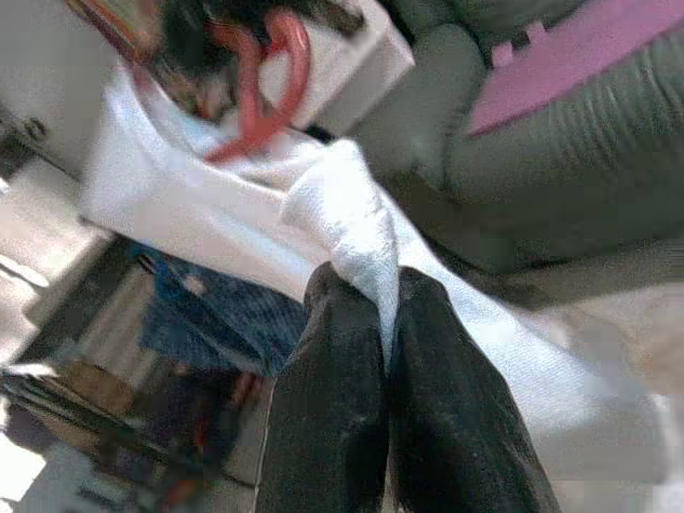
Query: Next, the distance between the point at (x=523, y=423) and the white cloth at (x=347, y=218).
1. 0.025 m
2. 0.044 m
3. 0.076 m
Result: 2
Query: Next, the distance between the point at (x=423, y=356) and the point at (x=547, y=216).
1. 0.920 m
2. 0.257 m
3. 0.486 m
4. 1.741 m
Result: 1
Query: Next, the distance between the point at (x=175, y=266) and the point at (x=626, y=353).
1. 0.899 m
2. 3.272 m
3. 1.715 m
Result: 1
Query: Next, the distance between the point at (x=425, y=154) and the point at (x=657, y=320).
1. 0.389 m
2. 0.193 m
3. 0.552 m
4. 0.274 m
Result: 3
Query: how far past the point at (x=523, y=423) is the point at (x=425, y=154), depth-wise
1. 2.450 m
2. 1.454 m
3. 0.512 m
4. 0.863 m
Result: 4
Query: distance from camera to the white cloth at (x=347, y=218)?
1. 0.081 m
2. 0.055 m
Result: 1
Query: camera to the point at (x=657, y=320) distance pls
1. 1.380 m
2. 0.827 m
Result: 2
